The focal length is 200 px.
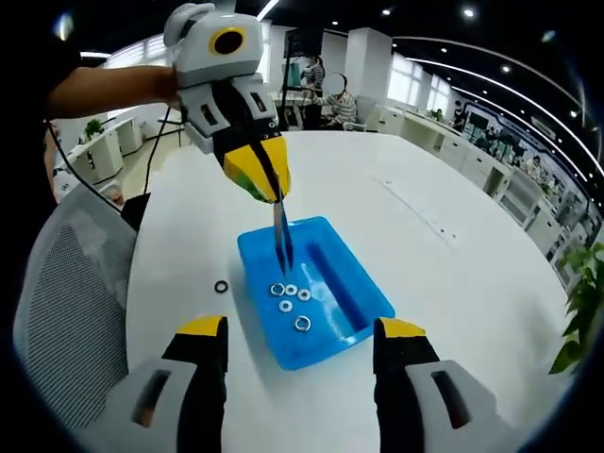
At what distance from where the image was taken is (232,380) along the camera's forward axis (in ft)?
0.503

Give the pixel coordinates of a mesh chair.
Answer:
[71, 302]

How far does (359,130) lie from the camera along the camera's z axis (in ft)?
6.454

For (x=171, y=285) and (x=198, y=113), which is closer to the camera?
(x=198, y=113)

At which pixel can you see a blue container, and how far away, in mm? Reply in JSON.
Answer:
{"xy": [343, 277], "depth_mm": 244}

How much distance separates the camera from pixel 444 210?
431 mm

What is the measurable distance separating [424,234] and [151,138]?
484.2 cm

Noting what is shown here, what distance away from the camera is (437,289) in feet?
0.839

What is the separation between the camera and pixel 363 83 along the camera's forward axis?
10.695ft

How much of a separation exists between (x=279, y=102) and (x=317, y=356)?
218.7 centimetres

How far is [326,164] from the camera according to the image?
0.540 m

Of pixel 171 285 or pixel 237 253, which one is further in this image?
pixel 237 253

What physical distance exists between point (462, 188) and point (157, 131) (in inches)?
189.97

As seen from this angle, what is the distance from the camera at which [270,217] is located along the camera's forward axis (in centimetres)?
34.9

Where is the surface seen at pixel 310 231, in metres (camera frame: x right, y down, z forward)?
(0.009, 0.001, 0.281)

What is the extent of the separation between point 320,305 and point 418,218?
308 mm

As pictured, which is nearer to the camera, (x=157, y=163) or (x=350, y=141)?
(x=350, y=141)

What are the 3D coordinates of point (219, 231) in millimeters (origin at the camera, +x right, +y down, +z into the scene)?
(-140, 2, 312)

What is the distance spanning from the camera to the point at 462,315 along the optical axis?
0.216 metres
